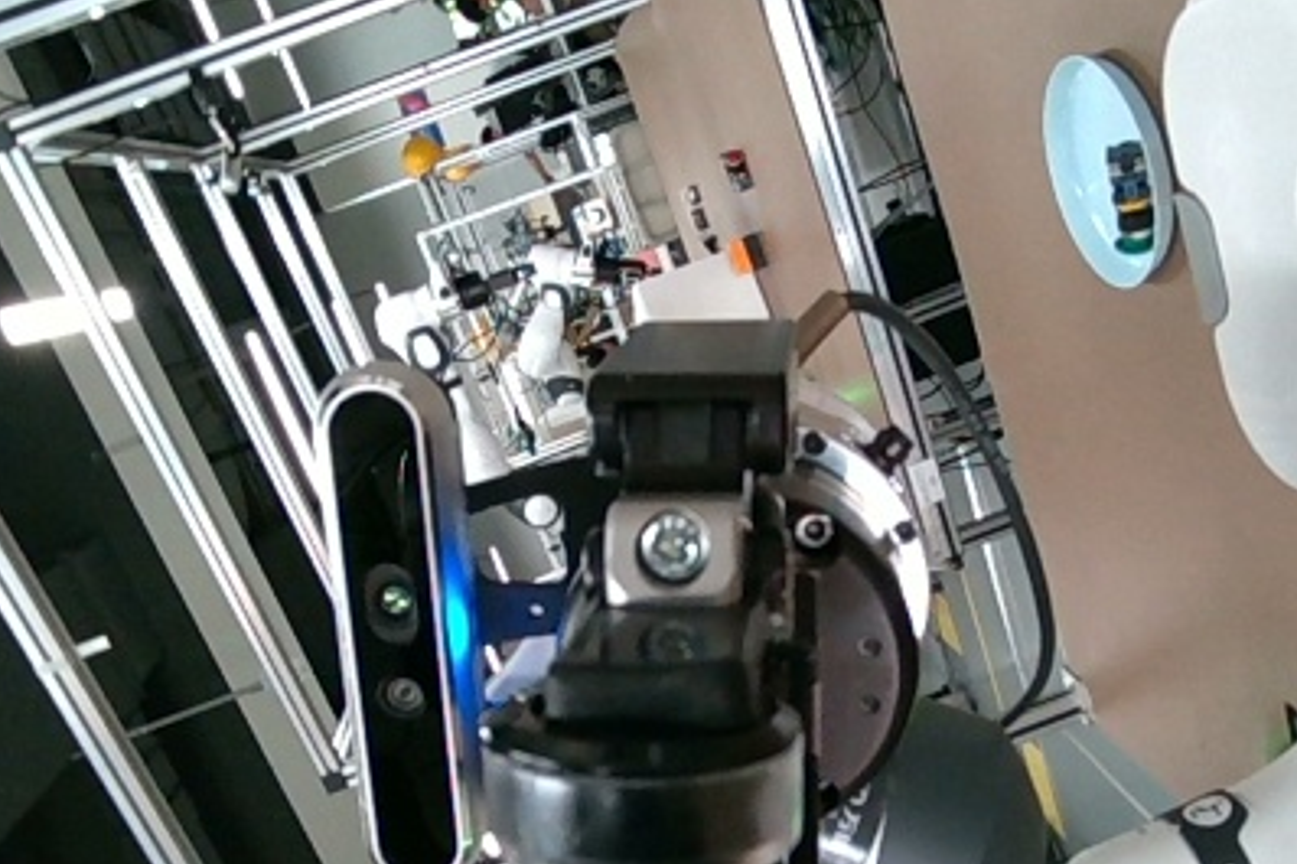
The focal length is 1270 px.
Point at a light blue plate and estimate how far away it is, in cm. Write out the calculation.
Pixel: (1096, 105)
Opposite edges: (1081, 58), (1137, 282)
Apparent size = sqrt((1137 - 1081)^2 + (282 - 58)^2) = 231 px
True size ≈ 17.8 cm
Depth = focal length * true size / apparent size = 1270 * 17.8 / 231 = 97.9 cm
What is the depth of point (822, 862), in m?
0.477
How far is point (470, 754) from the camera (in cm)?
29.1
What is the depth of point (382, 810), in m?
0.294
